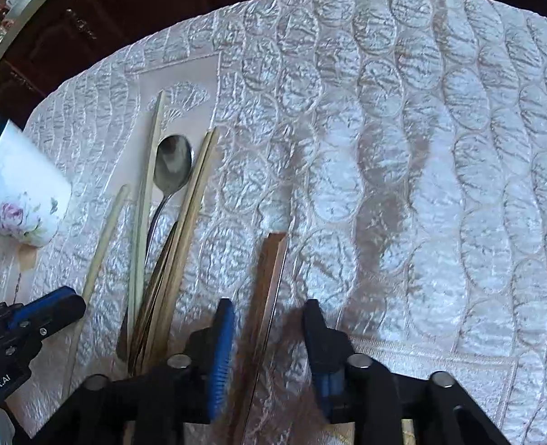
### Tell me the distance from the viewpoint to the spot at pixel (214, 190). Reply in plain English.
17.1 centimeters or so.

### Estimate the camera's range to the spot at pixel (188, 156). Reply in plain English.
18.2 centimeters, roughly.

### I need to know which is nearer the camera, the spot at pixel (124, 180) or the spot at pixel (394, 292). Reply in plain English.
The spot at pixel (394, 292) is the nearer one.

